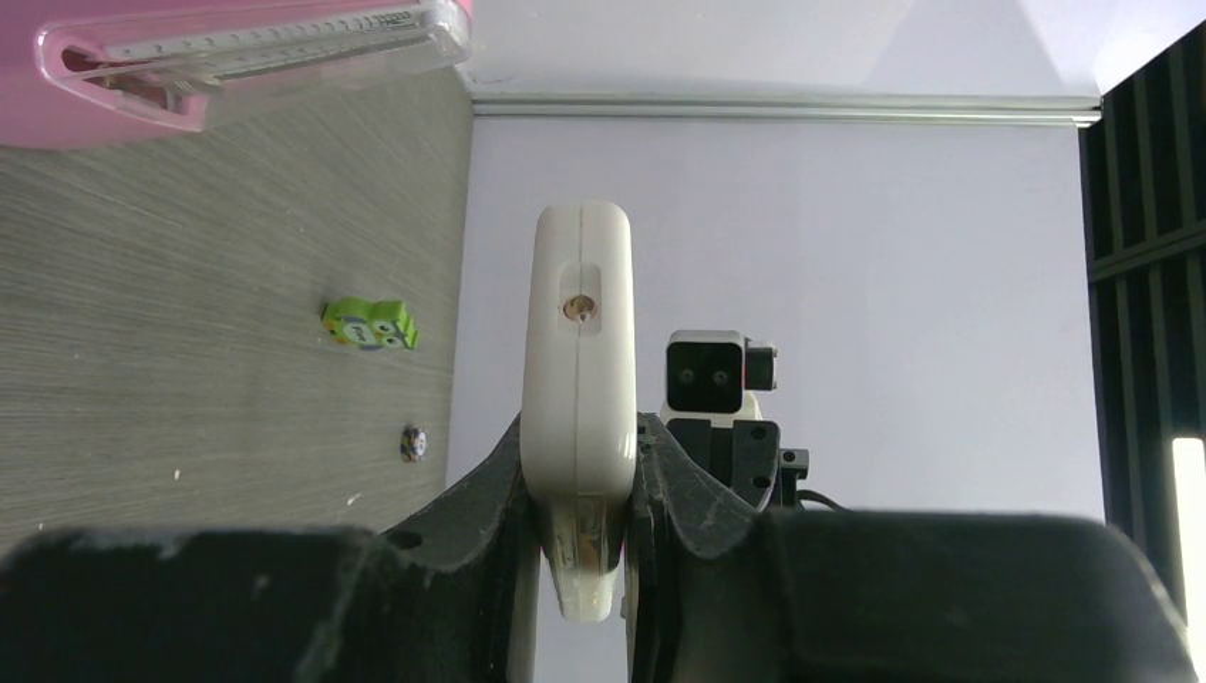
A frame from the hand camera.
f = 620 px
Sanity check: how long is the green toy really, in m? 0.076
Depth reading at the green toy, in m? 0.510
